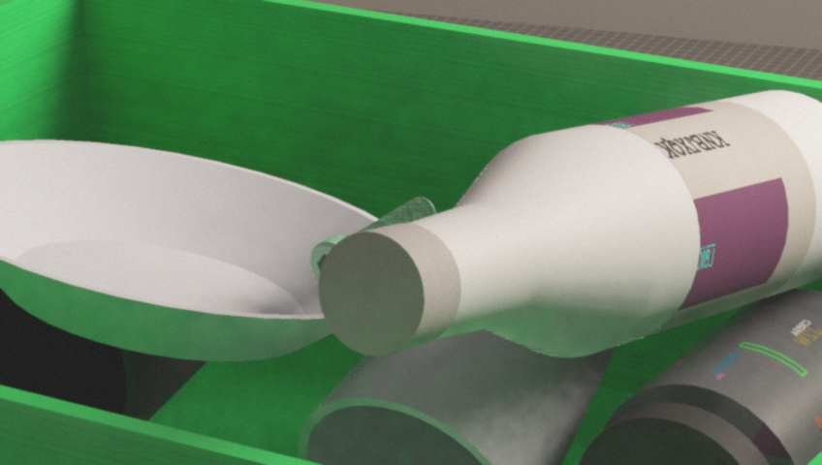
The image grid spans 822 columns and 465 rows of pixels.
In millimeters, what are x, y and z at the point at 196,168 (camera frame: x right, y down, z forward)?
(-68, -20, 951)

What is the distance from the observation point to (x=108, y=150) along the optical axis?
37.26 inches

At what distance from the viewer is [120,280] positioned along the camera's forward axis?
0.89m

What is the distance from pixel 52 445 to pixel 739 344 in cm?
23.0

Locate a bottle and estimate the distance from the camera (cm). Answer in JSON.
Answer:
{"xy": [598, 233], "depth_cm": 77.0}

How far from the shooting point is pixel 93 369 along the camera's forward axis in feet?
3.28

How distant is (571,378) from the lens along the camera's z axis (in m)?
0.88

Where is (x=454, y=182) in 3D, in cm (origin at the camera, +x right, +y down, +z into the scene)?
(1.4, -1.7, 101.0)

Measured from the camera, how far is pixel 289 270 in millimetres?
921

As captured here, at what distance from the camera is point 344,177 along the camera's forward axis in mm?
1034

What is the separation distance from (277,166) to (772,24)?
8.941ft

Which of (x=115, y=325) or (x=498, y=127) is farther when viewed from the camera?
(x=498, y=127)

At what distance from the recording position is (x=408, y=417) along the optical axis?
0.91 metres

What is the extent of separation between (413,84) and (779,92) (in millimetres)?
148

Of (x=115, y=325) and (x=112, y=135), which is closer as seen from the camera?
(x=115, y=325)

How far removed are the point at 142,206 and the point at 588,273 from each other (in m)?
0.21

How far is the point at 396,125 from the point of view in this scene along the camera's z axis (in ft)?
3.33

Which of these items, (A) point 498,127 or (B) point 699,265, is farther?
(A) point 498,127
